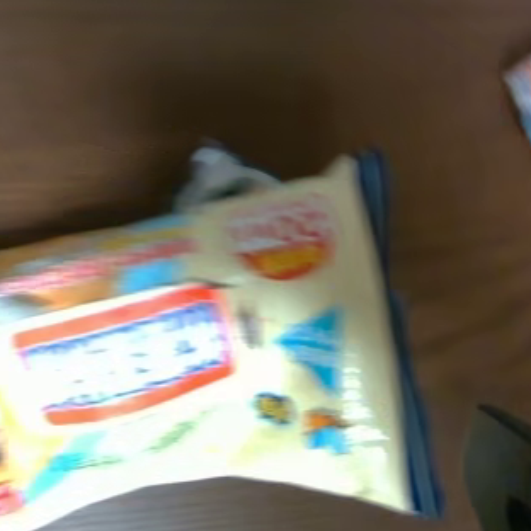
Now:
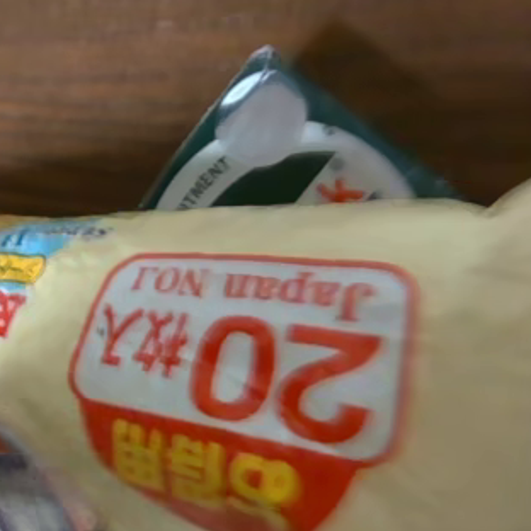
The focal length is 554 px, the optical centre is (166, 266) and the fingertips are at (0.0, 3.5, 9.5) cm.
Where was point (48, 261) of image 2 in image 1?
[188, 224]
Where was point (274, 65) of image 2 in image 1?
[222, 147]
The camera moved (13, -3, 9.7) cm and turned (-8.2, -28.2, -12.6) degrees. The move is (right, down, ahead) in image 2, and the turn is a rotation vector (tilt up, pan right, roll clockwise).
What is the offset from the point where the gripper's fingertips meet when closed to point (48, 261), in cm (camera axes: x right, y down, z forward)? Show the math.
Same point in image 1: (188, 224)
Lens distortion: small
Corrected for the turn = (188, 224) rotated by (8.2, 28.2, 12.6) degrees = (515, 169)
Shift in x = 515 - 48 = 467 px
Pixels from centre = 515 - 166 = 349 px
Depth = (focal length * move right - pixels from centre * move ahead) / shift = (554 * 13 - 349 * 9.7) / 467 = (7202 - 3385.3) / 467 = 3816.7 / 467 = 8.2 cm
Right of the camera = (x - centre x) * depth / focal length = (48 - 166) * 8.2 / 554 = -1.7 cm
Down from the camera = (y - centre y) * depth / focal length = (261 - 266) * 8.2 / 554 = -0.1 cm
Offset = (right, down, depth) - fingertips = (-1.7, -0.1, 8.2) - (0.0, 3.5, 9.5) = (-1.7, -3.6, -1.3) cm
Between the fingers? no
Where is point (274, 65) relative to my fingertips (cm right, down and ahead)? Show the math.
Same point in image 1: (222, 147)
Lens distortion: small
Corrected for the turn = (222, 147) rotated by (8.2, 28.2, 12.6) degrees = (594, 78)
Shift in x = 594 - 274 = 320 px
Pixels from centre = 594 - 166 = 428 px
Depth = (focal length * move right - pixels from centre * move ahead) / shift = (554 * 13 - 428 * 9.7) / 320 = (7202 - 4151.6) / 320 = 3050.4 / 320 = 9.5 cm
Right of the camera = (x - centre x) * depth / focal length = (274 - 166) * 9.5 / 554 = 1.9 cm
Down from the camera = (y - centre y) * depth / focal length = (65 - 266) * 9.5 / 554 = -3.4 cm
Offset = (right, down, depth) - fingertips = (1.9, -3.4, 9.5) - (0.0, 3.5, 9.5) = (1.9, -6.9, 0.0) cm
Between the fingers? no
